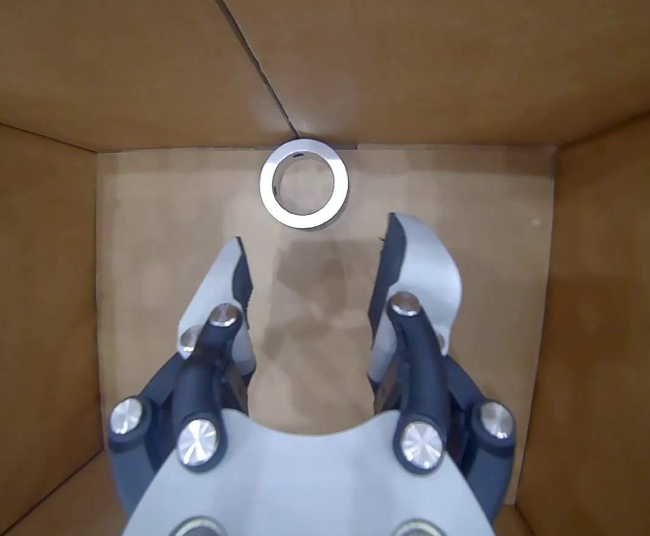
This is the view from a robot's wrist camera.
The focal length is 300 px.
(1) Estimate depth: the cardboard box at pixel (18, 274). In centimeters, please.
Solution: 14.7 cm.
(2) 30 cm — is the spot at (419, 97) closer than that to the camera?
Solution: Yes.
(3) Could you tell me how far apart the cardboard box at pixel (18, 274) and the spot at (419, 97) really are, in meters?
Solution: 0.219 m.
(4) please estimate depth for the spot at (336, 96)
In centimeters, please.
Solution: 11.1 cm.
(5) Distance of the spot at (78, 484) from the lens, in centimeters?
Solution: 18.7 cm.
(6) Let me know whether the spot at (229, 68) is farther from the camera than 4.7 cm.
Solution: Yes.
